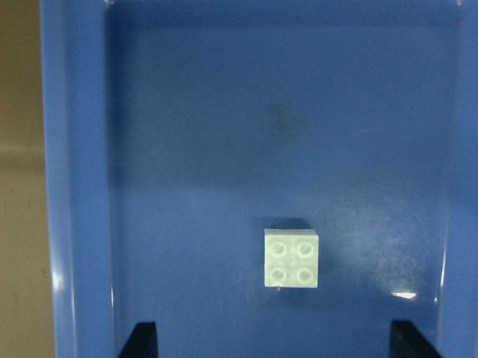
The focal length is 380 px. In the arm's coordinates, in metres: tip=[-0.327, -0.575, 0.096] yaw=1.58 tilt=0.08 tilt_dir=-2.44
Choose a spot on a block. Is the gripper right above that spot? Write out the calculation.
Block: at (291, 249)
Spot straight below the gripper: (272, 273)
Offset right in the image: about 0.012 m
Offset up in the image: about 0.016 m
Image right, in the arm's axes = (cos(yaw), sin(yaw)) = (cos(1.58), sin(1.58)) = (-0.009, 1.000)
Image up, in the arm's axes = (-sin(yaw), cos(yaw)) = (-1.000, -0.009)
Move = offset right * image right + offset up * image up = 0.012 * (-0.009, 1.000) + 0.016 * (-1.000, -0.009) = (-0.016, 0.012) m
Target = tip + move = (-0.327, -0.575) + (-0.016, 0.012) = (-0.343, -0.563) m
Length of the move = sqrt((-0.016)^2 + 0.012^2) = 0.02000 m
Lined up (within 0.02 m)? 0.02000 >= 0.02, so no
